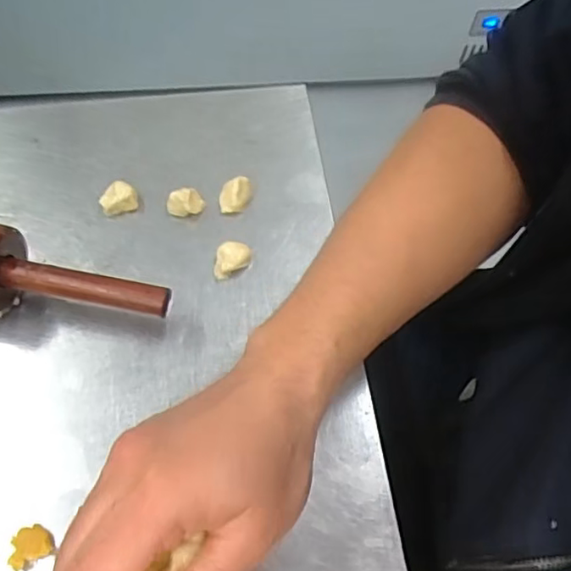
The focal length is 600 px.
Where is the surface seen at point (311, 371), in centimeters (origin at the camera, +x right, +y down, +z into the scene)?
(1.3, 4.2, 29.2)

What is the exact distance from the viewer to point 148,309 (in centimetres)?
39.2

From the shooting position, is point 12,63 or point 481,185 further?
point 12,63

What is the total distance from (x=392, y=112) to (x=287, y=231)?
59.64 inches

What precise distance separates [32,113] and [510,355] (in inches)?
16.59

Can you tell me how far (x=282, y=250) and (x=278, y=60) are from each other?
189.1 cm

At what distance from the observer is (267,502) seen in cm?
24.9

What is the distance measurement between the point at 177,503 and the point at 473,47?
77.47 inches

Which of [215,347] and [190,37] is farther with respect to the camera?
[190,37]

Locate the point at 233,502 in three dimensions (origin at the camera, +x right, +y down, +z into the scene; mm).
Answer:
(-21, 89, 245)

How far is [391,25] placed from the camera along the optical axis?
217.0 centimetres

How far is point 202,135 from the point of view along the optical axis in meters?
0.500

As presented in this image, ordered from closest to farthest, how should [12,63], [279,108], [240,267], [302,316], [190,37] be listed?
[302,316], [240,267], [279,108], [12,63], [190,37]

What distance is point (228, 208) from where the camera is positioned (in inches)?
18.29

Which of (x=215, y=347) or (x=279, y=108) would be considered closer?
(x=215, y=347)

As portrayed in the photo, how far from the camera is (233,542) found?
0.249m

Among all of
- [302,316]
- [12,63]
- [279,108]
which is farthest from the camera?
[12,63]

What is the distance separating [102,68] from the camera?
5.925 ft

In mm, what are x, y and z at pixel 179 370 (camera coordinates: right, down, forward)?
(-73, 58, 409)

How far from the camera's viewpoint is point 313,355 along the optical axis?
0.295 meters

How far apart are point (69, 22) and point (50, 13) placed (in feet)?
0.212

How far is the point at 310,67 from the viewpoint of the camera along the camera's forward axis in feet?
7.315

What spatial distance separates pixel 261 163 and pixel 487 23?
1.652 meters
